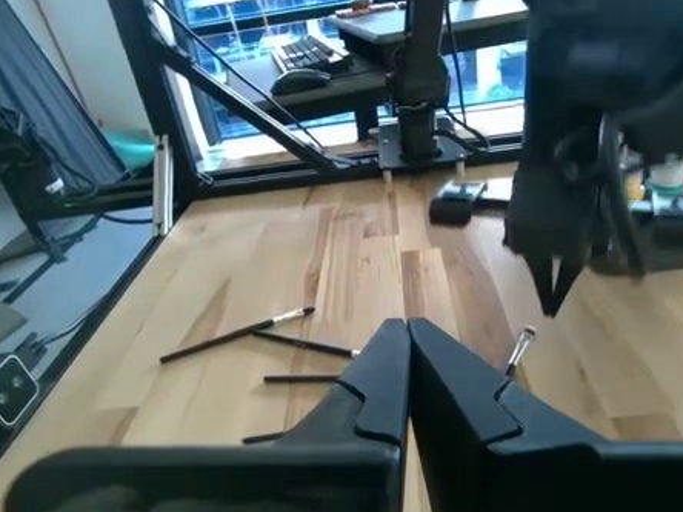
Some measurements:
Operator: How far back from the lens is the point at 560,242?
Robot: 28.9 cm
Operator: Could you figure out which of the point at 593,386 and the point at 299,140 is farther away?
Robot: The point at 299,140
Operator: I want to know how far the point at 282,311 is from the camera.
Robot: 49.4 cm
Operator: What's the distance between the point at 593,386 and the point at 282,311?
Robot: 28.1 cm
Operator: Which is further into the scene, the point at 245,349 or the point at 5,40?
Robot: The point at 5,40
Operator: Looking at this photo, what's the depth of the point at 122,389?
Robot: 43.3 cm
